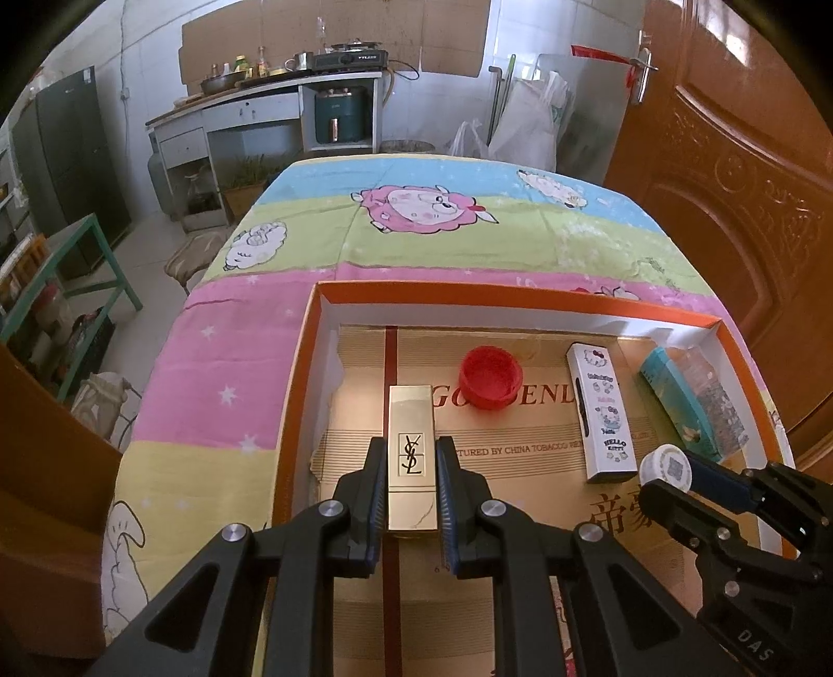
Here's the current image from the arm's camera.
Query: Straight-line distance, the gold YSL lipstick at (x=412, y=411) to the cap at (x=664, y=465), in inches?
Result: about 4.9 inches
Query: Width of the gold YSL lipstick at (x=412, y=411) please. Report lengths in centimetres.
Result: about 1.7 centimetres
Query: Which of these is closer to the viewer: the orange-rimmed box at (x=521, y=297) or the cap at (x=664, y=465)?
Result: the cap
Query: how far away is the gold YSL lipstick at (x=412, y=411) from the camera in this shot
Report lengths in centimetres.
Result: about 12.4 centimetres
